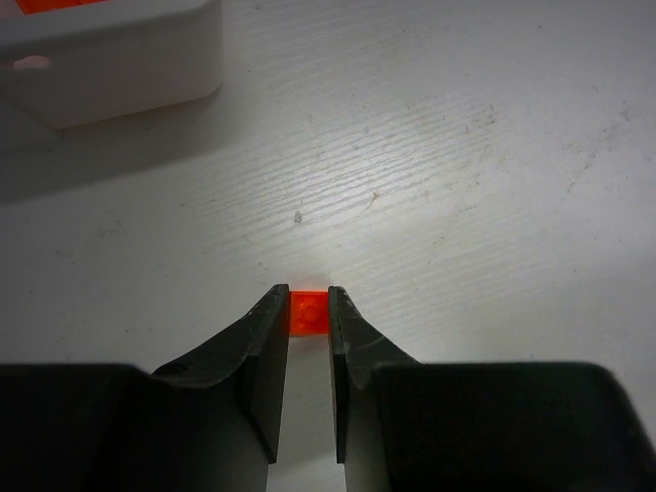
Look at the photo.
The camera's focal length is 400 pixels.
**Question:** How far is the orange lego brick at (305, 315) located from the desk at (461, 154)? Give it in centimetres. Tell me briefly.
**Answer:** Roughly 9.3 cm.

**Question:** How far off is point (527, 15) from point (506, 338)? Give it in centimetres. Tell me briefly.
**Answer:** I'd say 14.3 cm.

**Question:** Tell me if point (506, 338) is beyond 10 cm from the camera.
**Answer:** Yes.

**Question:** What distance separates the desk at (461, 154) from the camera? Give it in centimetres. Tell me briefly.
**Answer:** Somewhere near 16.8 cm.

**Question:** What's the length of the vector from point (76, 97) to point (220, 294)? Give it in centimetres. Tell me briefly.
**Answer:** Just about 8.1 cm.

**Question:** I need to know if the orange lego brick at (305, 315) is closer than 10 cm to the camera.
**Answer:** No.

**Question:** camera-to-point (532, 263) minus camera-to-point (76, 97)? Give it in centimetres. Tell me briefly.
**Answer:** by 3.9 cm

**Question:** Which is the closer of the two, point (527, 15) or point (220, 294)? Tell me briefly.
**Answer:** Point (220, 294) is closer to the camera.

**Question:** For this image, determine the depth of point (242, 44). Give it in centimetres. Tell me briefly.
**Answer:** I'd estimate 16.3 cm.

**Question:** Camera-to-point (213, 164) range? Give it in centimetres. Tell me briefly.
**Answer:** I'd estimate 15.7 cm.

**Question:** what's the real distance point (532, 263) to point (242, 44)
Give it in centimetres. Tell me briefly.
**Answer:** It's about 15.0 cm.

